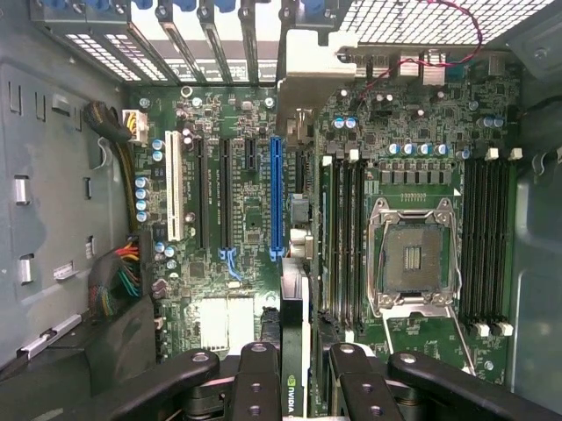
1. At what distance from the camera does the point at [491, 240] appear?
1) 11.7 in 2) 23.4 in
1)
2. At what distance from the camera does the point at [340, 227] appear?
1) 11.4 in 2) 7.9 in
1)
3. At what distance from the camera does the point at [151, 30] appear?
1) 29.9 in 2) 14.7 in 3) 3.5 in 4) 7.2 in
4)
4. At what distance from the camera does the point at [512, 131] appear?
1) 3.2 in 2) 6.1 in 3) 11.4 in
3)
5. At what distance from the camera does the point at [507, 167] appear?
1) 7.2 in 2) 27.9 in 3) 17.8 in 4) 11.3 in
4)
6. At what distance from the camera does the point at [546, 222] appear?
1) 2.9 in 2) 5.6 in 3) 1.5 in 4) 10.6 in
4)
